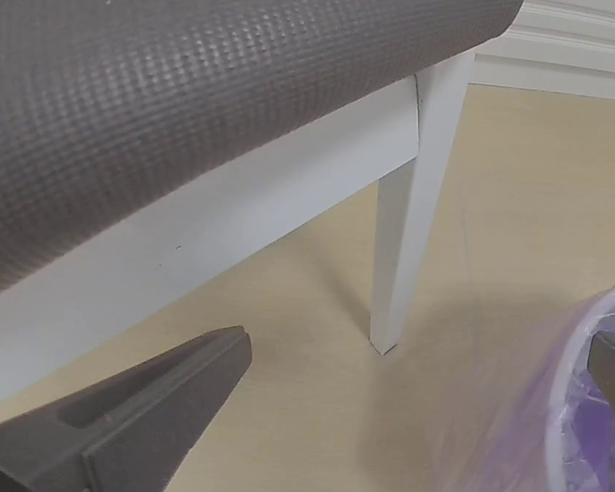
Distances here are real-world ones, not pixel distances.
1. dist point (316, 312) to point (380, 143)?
37.4 centimeters
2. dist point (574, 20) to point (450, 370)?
62.5 centimeters
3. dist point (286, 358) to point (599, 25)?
75.5 centimeters
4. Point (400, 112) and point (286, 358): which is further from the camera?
point (286, 358)
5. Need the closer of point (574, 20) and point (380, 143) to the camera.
point (380, 143)
